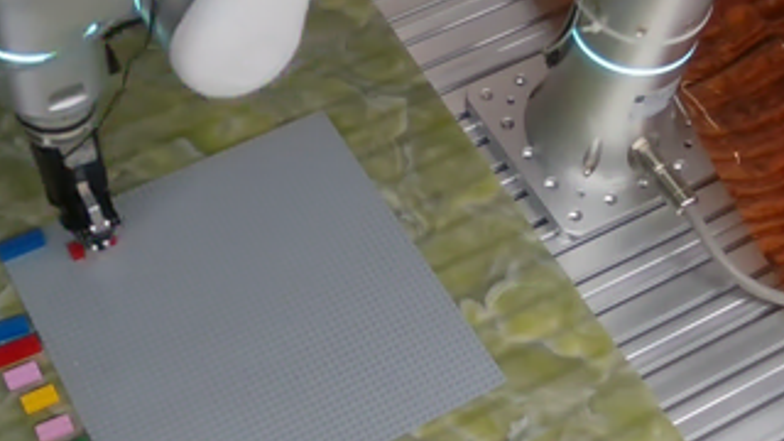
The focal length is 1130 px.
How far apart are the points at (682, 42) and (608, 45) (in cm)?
6.7
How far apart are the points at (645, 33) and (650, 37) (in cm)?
0.8
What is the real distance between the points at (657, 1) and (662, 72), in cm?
9.9
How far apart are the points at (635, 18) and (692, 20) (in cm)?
5.5
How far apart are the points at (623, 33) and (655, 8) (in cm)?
4.3
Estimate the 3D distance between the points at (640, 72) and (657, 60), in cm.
2.1
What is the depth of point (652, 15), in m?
1.017
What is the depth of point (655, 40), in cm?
104.3
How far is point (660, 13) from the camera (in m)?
1.013
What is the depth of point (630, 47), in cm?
105.6
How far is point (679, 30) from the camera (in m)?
1.038
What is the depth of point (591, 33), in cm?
107.3
